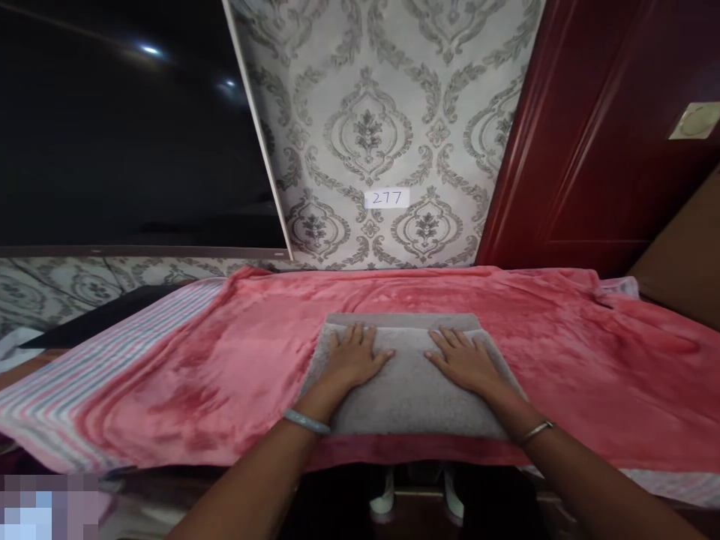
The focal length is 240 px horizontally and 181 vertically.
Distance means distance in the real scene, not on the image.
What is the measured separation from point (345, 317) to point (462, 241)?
0.498m

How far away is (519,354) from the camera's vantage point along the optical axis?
469 mm

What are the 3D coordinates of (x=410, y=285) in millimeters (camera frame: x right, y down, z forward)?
(158, 64, 736)

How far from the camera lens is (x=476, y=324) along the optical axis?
52.6 centimetres

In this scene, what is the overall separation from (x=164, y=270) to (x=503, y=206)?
1.189m

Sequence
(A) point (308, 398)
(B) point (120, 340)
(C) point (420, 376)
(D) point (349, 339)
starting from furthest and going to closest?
(B) point (120, 340), (D) point (349, 339), (C) point (420, 376), (A) point (308, 398)

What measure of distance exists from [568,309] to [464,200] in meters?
0.469

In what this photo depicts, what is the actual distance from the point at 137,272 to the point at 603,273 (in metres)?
1.664

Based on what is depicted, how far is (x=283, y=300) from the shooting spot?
0.702m

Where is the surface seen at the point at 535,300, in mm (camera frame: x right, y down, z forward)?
(491, 112, 645)

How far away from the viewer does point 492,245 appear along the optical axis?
2.409 ft

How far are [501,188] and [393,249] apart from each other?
37.9cm

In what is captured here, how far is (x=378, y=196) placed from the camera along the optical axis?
0.695 m

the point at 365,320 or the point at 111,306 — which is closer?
the point at 365,320

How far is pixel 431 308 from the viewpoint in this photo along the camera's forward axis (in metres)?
0.620

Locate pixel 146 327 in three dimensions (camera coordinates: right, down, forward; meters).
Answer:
(-0.534, 0.189, 0.639)

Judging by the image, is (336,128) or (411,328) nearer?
(411,328)

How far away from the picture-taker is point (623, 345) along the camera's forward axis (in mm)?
482

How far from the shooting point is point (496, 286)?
2.368 ft

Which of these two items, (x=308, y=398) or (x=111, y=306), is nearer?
(x=308, y=398)

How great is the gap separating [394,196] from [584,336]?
0.642 metres

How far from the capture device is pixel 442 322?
53.6 cm

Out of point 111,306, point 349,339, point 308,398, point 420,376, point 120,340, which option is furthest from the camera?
point 111,306
